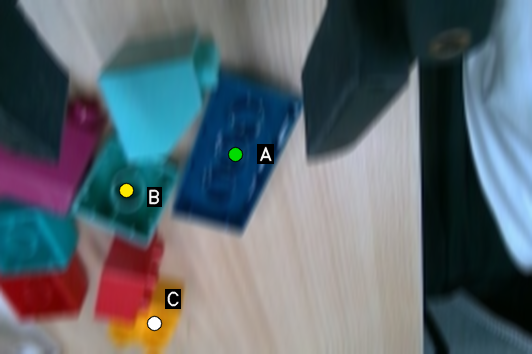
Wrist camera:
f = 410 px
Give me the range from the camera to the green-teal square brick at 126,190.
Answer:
0.167 m
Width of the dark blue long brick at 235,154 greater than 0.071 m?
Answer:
No
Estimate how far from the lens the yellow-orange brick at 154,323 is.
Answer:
0.195 m
